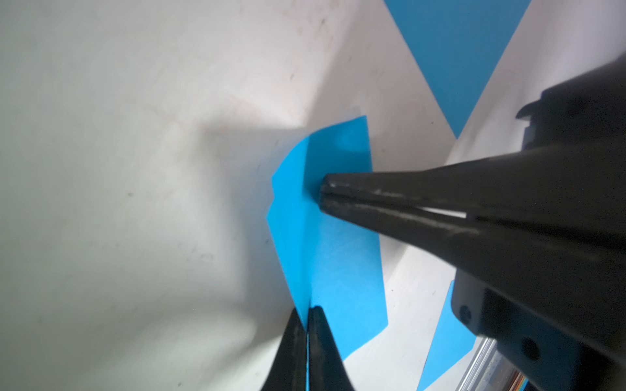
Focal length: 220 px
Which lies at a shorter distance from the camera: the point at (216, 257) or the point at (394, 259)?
the point at (216, 257)
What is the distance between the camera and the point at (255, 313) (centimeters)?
8.3 cm
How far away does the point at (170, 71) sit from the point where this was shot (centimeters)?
5.0 cm
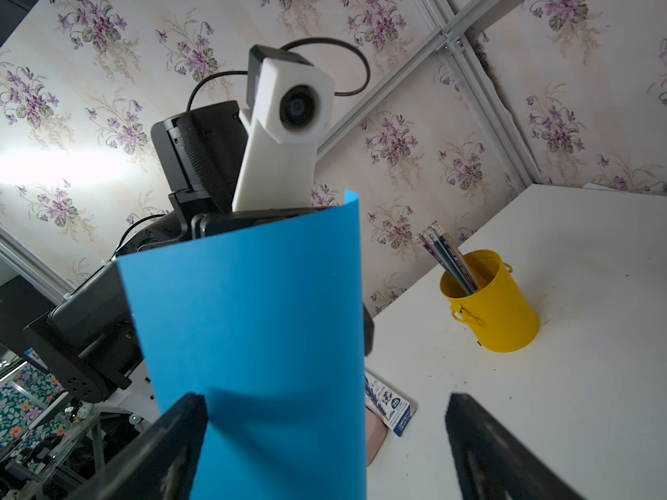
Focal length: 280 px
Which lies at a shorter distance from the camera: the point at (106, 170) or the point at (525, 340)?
the point at (525, 340)
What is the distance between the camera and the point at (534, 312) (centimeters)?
43.3 cm
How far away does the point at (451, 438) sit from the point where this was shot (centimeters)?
9.0 cm
